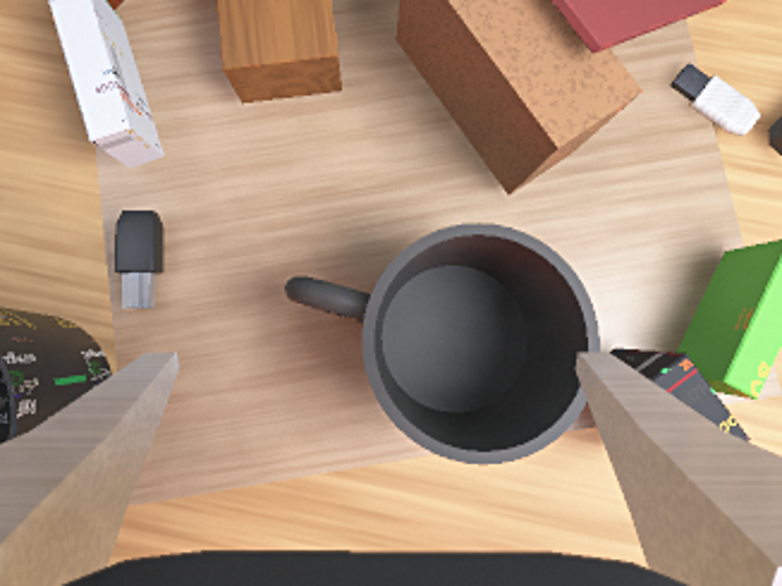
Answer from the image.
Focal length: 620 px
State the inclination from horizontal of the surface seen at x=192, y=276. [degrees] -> Roughly 0°.
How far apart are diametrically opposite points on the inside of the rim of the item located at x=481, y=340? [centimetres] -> Roughly 6.9 centimetres.
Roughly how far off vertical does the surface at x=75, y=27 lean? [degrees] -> Roughly 90°.
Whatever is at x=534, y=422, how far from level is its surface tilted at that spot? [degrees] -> Roughly 89°.
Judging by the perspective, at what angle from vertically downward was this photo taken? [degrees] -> Roughly 4°.
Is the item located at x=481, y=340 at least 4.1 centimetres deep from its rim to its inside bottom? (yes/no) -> Yes.
